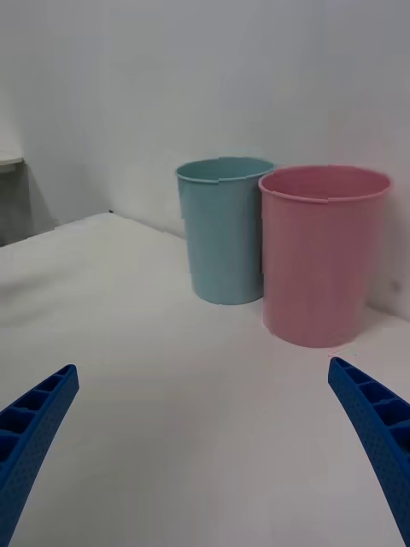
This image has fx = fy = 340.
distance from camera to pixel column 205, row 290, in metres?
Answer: 0.596 metres from the camera.
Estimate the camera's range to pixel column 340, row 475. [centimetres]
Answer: It's about 32.4 centimetres away.
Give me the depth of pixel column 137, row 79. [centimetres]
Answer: 75.1 centimetres, roughly.
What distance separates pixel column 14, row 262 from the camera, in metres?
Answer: Estimated at 0.814 metres.
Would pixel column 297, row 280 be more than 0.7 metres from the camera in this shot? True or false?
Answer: false
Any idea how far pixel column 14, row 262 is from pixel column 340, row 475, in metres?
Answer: My estimate is 0.802 metres.
